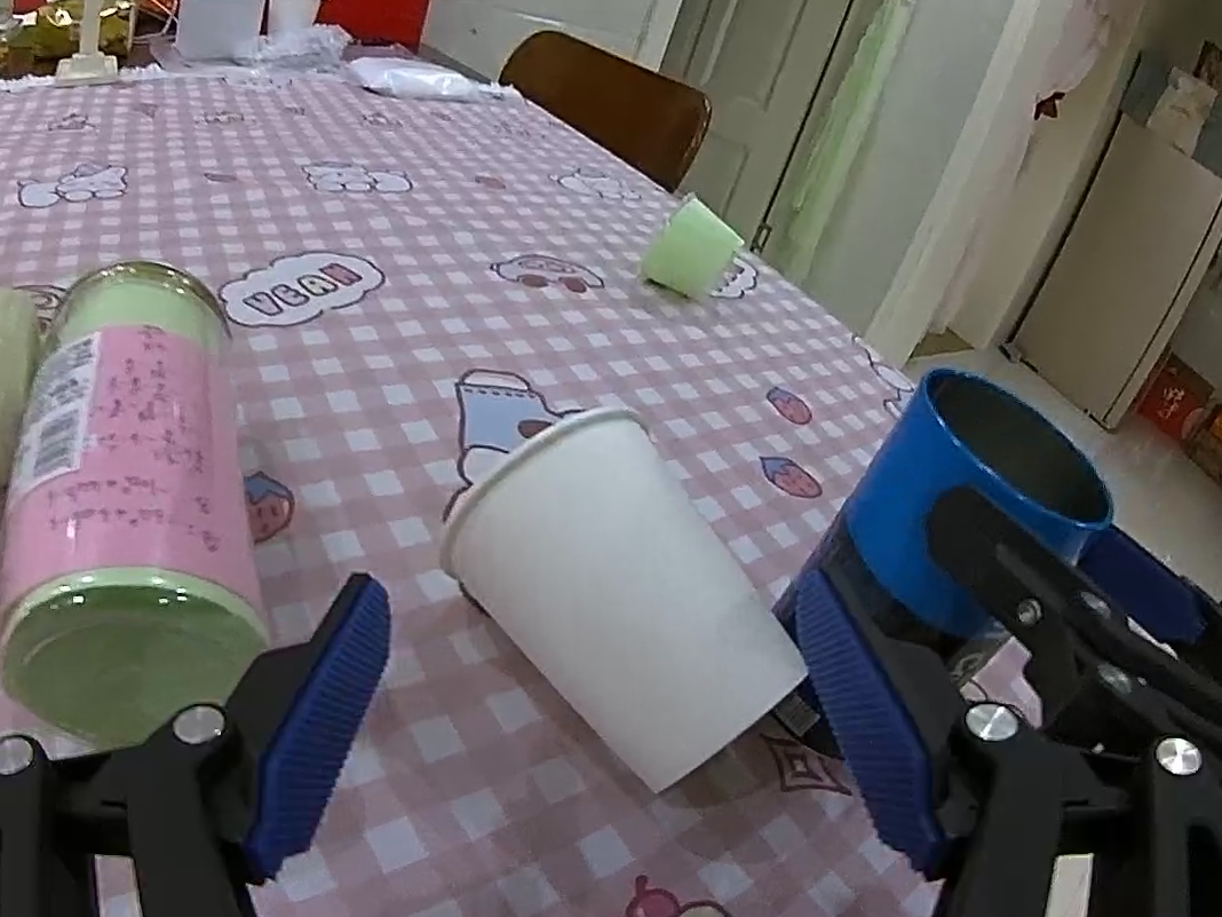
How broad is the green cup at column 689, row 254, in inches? About 1.8 in
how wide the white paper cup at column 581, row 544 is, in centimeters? About 5.6 cm
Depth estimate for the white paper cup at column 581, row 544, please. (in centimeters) About 16.4 cm
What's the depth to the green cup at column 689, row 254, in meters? About 0.422 m
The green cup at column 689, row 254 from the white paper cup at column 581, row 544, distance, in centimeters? About 29.2 cm
